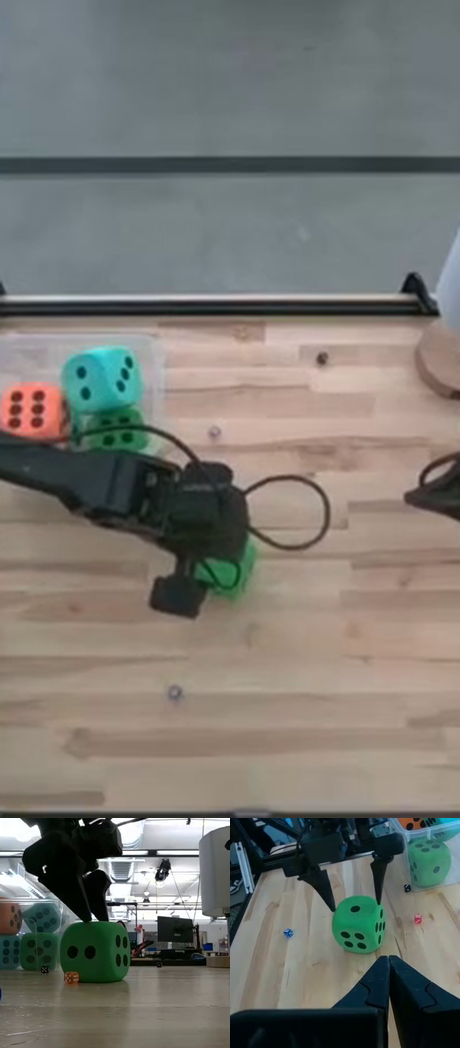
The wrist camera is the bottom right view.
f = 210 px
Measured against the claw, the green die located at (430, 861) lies right.
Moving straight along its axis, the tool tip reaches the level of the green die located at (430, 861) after 0.353 metres.
